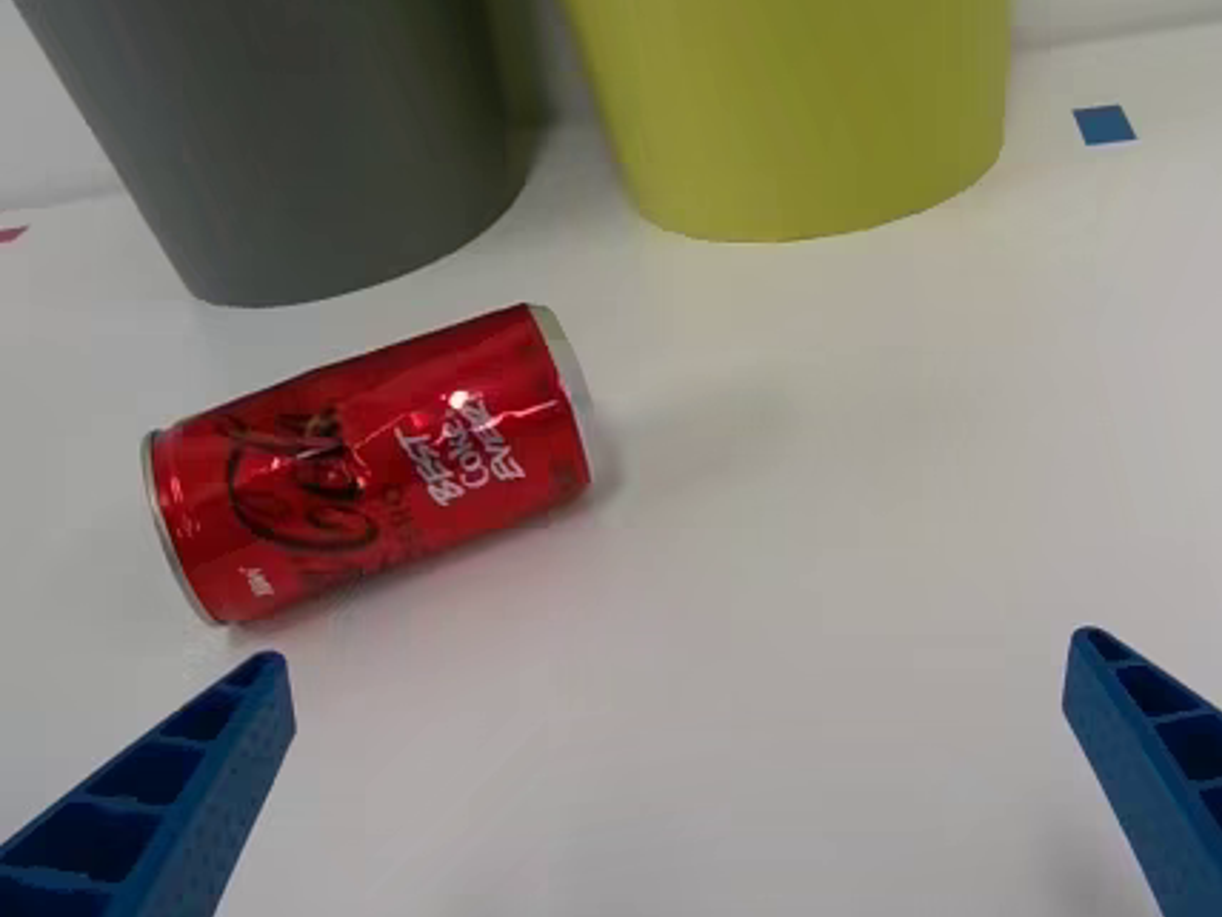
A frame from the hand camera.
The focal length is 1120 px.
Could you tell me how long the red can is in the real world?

4.0 inches.

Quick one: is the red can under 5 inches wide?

Yes.

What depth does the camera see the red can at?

10.2 inches.

